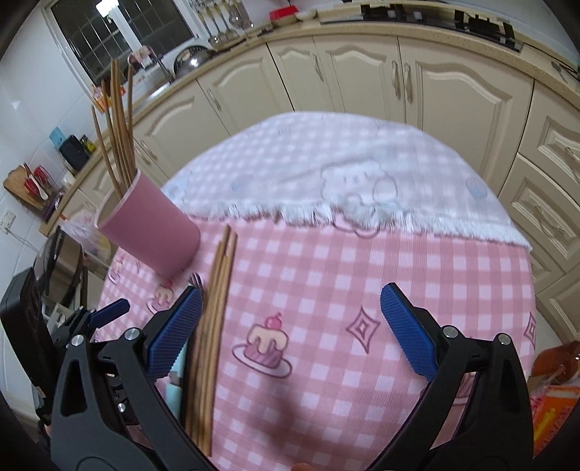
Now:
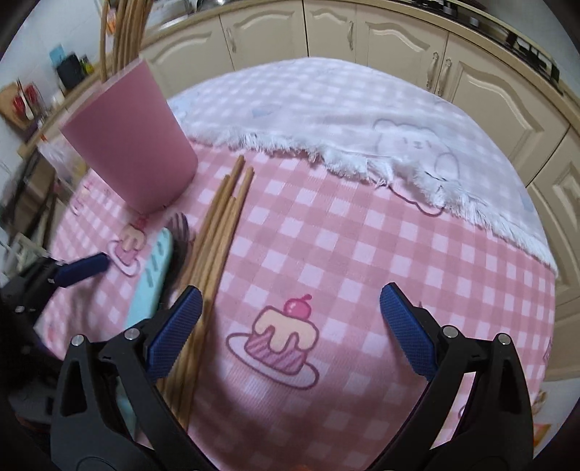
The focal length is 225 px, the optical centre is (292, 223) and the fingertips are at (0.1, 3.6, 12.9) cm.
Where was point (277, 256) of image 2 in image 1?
[257, 290]
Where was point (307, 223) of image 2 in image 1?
[275, 264]
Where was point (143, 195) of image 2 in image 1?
[165, 263]
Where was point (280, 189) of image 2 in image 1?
[255, 244]
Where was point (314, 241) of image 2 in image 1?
[280, 276]
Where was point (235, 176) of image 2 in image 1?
[225, 241]
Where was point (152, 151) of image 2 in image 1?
[165, 235]
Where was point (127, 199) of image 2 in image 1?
[154, 267]
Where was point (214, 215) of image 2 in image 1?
[215, 270]
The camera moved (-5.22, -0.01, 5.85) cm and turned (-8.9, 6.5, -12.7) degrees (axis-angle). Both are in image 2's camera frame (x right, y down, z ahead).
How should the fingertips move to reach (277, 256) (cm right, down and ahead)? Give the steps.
Match in image 1: (257, 290)
Lens distortion: small
With the camera's turn undone = (257, 290) rotated by (8.9, -6.5, 12.7) degrees = (222, 243)
Disparity in x = 222 - 277 = -55 px
Pixels from centre = 222 - 292 = -70 px
Depth = (focal length * move right - pixels from centre * move ahead) / disparity = (225 * (-5.22) - (-70) * 5.85) / (-55) = (-1174.5 - (-409.5)) / (-55) = -765 / (-55) = 13.9 cm
Right of the camera = (x - centre x) * depth / focal length = (277 - 292) * 13.9 / 225 = -0.9 cm
Down from the camera = (y - centre y) * depth / focal length = (256 - 223) * 13.9 / 225 = 2.0 cm
Offset = (right, down, depth) - fingertips = (-0.9, 2.0, 13.9) - (0.1, 3.6, 12.9) = (-1.0, -1.6, 1.0) cm
Between the fingers? maybe
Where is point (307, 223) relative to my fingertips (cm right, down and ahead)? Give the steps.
Match in image 1: (275, 264)
Lens distortion: small
With the camera's turn undone = (275, 264) rotated by (8.9, -6.5, 12.7) degrees = (245, 222)
Disparity in x = 245 - 307 = -62 px
Pixels from centre = 245 - 292 = -47 px
Depth = (focal length * move right - pixels from centre * move ahead) / disparity = (225 * (-5.22) - (-47) * 5.85) / (-62) = (-1174.5 - (-274.95)) / (-62) = -899.55 / (-62) = 14.5 cm
Right of the camera = (x - centre x) * depth / focal length = (307 - 292) * 14.5 / 225 = 1.0 cm
Down from the camera = (y - centre y) * depth / focal length = (223 - 223) * 14.5 / 225 = 0.0 cm
Offset = (right, down, depth) - fingertips = (1.0, 0.0, 14.5) - (0.1, 3.6, 12.9) = (0.9, -3.6, 1.6) cm
Between the fingers? no
